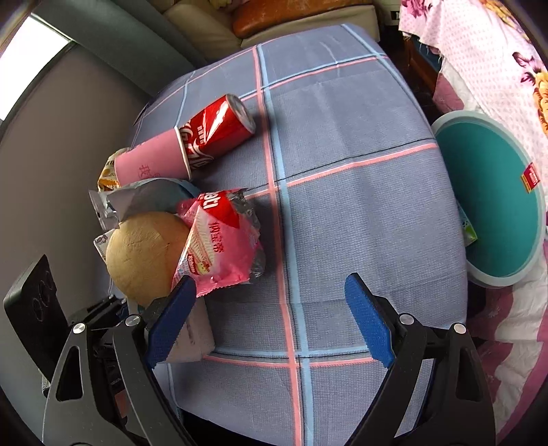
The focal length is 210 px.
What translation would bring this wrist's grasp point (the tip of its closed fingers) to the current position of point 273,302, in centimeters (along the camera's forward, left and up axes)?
(3.9, -0.1, -3.2)

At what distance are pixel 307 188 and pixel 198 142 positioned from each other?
124 mm

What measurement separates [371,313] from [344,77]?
0.248m

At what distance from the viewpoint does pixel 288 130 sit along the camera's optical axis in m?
0.211

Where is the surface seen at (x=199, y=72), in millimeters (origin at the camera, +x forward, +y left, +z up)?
(360, 157, 328)

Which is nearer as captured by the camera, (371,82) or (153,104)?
(371,82)

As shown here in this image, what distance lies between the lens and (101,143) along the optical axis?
479 millimetres

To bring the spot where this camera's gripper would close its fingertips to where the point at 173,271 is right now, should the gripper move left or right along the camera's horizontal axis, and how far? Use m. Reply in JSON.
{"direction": "left", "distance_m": 0.079}

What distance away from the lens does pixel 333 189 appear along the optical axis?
17.3 cm

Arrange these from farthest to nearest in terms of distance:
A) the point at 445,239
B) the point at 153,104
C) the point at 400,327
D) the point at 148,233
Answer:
the point at 153,104, the point at 148,233, the point at 445,239, the point at 400,327

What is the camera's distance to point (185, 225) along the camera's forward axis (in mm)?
170

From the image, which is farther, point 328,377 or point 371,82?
point 371,82

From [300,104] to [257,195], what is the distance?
0.387 ft

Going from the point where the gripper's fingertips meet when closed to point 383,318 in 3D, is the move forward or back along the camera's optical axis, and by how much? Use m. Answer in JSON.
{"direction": "back", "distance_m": 0.058}

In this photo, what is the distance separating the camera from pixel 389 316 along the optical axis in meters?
0.072

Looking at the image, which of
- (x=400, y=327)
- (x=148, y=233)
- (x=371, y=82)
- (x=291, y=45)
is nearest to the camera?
(x=400, y=327)

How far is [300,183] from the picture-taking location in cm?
18.9

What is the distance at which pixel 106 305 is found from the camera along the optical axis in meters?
0.161

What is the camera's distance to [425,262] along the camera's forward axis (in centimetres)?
12.6

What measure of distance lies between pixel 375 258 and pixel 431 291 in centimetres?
5.5

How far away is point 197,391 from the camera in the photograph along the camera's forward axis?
0.172m

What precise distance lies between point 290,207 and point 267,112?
12.9cm

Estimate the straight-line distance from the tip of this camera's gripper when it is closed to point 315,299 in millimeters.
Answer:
49

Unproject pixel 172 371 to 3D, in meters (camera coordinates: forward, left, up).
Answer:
(0.193, 0.122, -0.187)

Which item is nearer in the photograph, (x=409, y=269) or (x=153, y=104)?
(x=409, y=269)

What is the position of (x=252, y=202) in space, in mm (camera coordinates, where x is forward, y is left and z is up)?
(206, 17, 19)

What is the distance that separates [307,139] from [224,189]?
0.338ft
